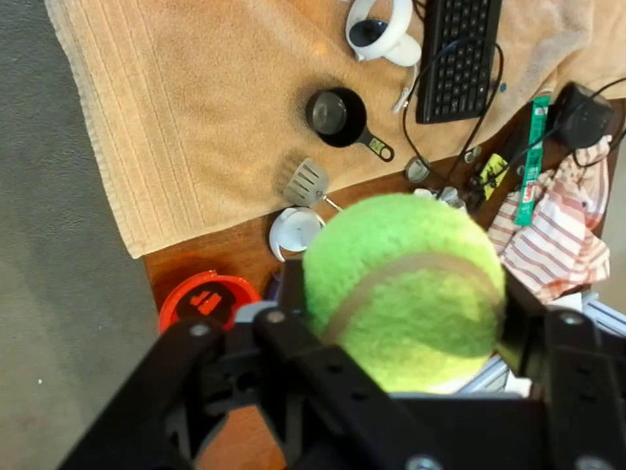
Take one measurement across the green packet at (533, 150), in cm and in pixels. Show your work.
Actual size ≈ 26.0 cm
Edge pixels: (523, 227), (541, 95)
Size in the image = √((541 - 523)² + (227 - 95)²) = 133 px
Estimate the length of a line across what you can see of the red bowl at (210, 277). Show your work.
Actual size ≈ 13.9 cm
Edge pixels: (162, 303), (259, 296)
Size in the image = √((259 - 162)² + (303 - 296)²) = 97 px
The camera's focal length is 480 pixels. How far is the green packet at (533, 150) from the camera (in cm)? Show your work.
Depth = focal length · actual size / size in the image = 480 · 26.0 / 133 = 93.8 cm
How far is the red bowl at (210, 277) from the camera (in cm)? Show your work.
Depth = focal length · actual size / size in the image = 480 · 13.9 / 97 = 68.8 cm
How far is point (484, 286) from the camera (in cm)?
13.7
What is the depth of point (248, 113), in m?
0.646
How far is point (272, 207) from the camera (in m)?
0.716
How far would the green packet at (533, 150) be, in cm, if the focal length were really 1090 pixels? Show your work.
Depth = focal length · actual size / size in the image = 1090 · 26.0 / 133 = 213.1 cm
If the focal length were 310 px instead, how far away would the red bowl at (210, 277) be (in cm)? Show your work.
Depth = focal length · actual size / size in the image = 310 · 13.9 / 97 = 44.4 cm
